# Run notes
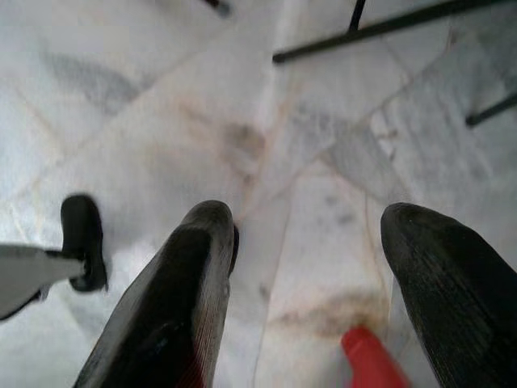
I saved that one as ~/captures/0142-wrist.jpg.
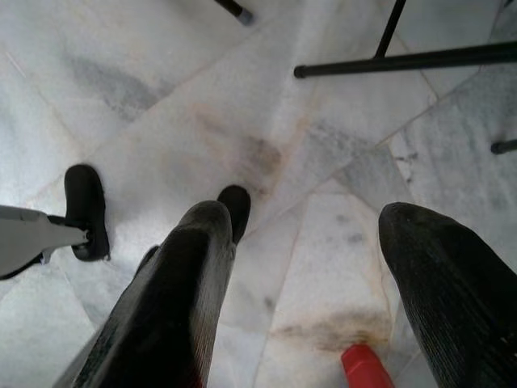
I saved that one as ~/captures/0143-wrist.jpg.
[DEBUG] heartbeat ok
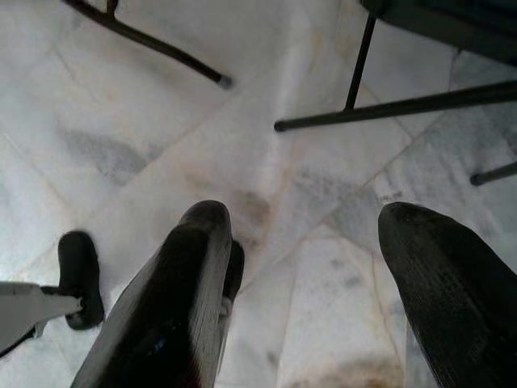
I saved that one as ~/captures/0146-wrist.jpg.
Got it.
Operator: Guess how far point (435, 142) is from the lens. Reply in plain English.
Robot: The distance between the camera and point (435, 142) comes out to 27.0 inches.
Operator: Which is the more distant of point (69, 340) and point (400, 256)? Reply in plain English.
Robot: When point (69, 340) and point (400, 256) are compared by camera distance, the farther is point (69, 340).
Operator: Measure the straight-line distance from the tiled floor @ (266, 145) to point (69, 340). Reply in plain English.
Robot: The straight-line distance between the tiled floor @ (266, 145) and point (69, 340) is 22.1 inches.
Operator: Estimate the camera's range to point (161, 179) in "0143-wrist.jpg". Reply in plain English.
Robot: The camera is separated from point (161, 179) in "0143-wrist.jpg" by 25.8 inches.
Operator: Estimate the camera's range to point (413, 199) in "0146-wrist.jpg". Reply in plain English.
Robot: Point (413, 199) in "0146-wrist.jpg" appears at a camera distance of 26.8 inches.
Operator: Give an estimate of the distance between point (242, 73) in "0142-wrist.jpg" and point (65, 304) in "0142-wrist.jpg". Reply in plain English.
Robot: The segment joining point (242, 73) in "0142-wrist.jpg" and point (65, 304) in "0142-wrist.jpg" has a length of 22.9 inches.
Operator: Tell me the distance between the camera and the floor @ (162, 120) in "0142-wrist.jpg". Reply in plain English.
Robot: The depth of the floor @ (162, 120) in "0142-wrist.jpg" is 25.4 inches.
